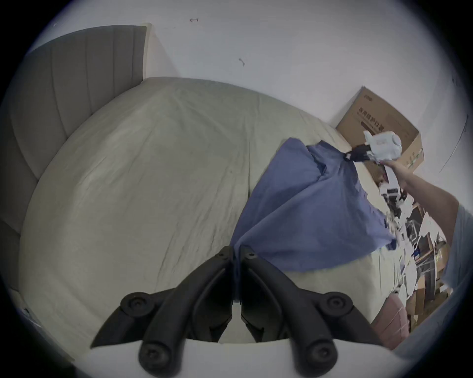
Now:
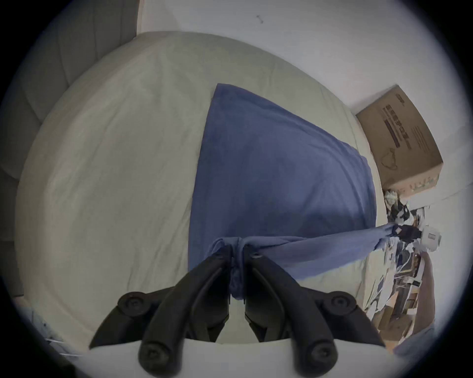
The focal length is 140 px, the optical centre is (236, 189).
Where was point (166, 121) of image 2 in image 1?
[193, 139]
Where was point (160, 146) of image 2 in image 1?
[192, 153]
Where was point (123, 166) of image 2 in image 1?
[165, 164]
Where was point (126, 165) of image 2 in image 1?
[167, 163]
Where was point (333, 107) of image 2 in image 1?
[312, 125]
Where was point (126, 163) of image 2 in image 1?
[168, 163]
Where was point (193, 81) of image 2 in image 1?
[204, 115]
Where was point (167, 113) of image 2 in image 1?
[192, 134]
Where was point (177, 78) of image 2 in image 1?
[192, 113]
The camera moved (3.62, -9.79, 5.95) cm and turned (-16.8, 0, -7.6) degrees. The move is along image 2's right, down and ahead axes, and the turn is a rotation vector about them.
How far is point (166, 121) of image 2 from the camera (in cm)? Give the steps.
In image 1: (193, 139)
Lens distortion: too large to triangulate
Depth ≈ 19.1 cm
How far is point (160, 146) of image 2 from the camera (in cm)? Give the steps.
In image 1: (192, 153)
Lens distortion: too large to triangulate
Depth ≈ 17.8 cm
